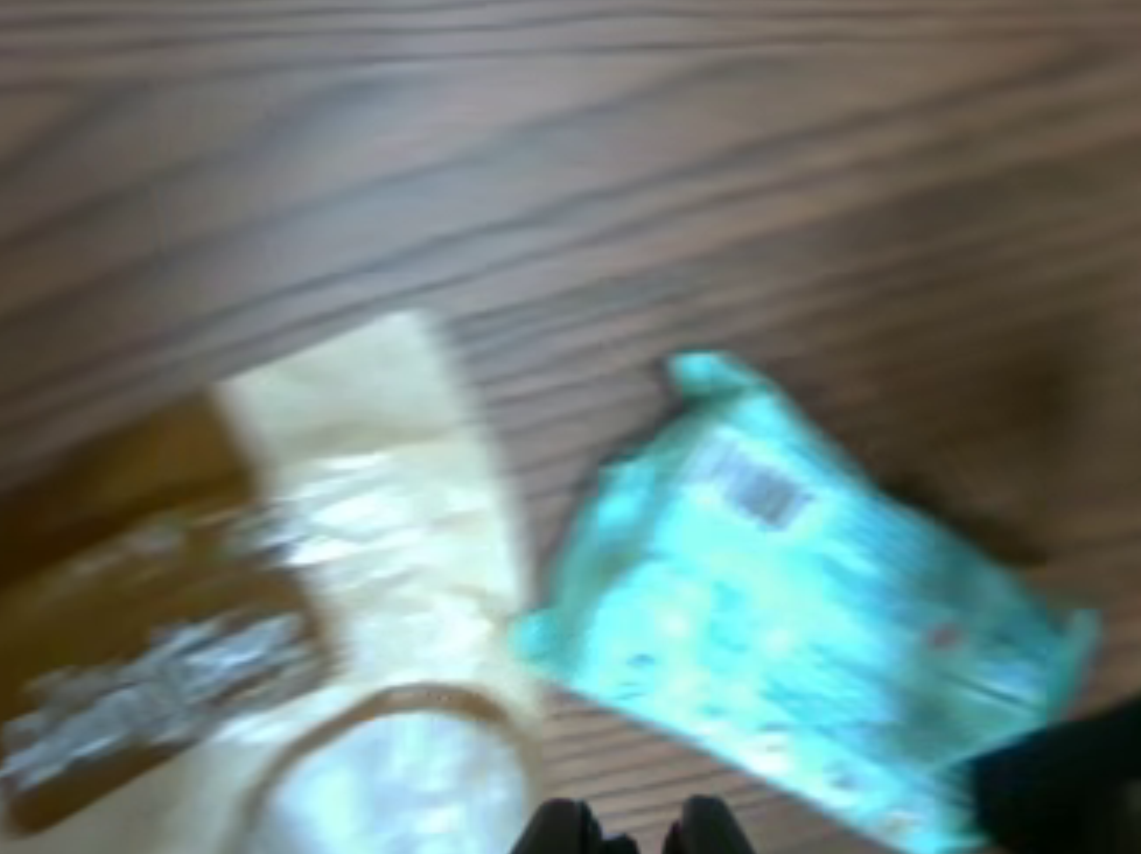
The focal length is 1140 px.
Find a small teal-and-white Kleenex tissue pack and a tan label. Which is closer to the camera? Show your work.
Small teal-and-white Kleenex tissue pack: at (782, 617), depth ≈ 25.1 cm
Tan label: at (120, 614), depth ≈ 21.1 cm
Depths: 21.1 < 25.1
Closer: tan label
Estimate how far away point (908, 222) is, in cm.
27.1
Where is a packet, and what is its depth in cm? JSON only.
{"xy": [103, 736], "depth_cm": 21.2}
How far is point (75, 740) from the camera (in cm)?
21.1
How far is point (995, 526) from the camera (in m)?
0.292
